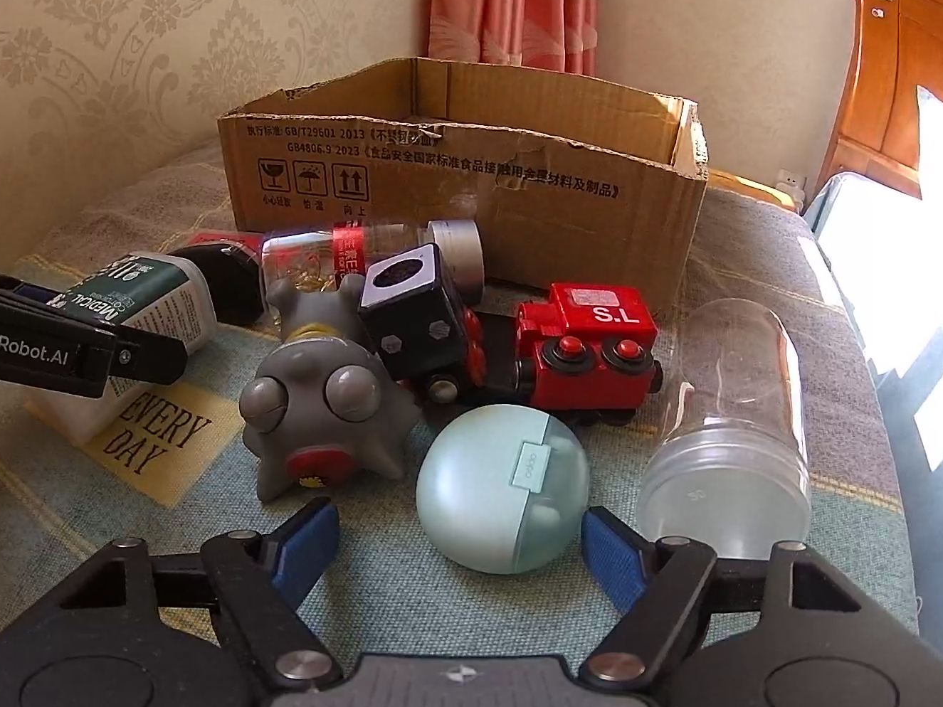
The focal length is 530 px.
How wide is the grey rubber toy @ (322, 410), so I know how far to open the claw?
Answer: The grey rubber toy @ (322, 410): about 0.054 m.
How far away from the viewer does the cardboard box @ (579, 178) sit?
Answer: Maybe 0.207 m.
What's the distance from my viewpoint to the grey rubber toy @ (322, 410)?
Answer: It's roughly 0.154 m from the lens.
